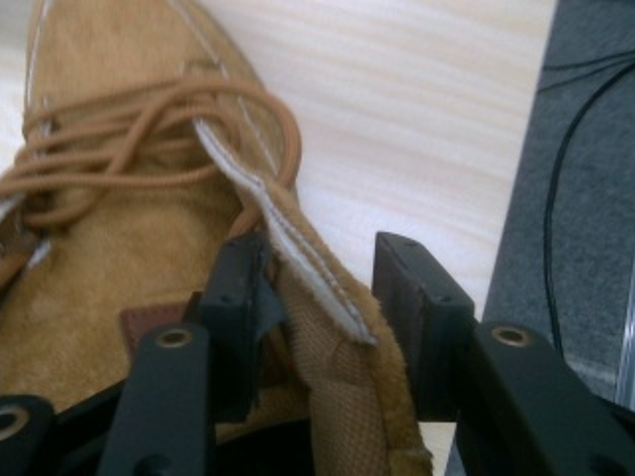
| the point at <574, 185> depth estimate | 1.054 meters |
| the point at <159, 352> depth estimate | 0.065 meters |
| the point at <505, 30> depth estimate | 0.252 meters |
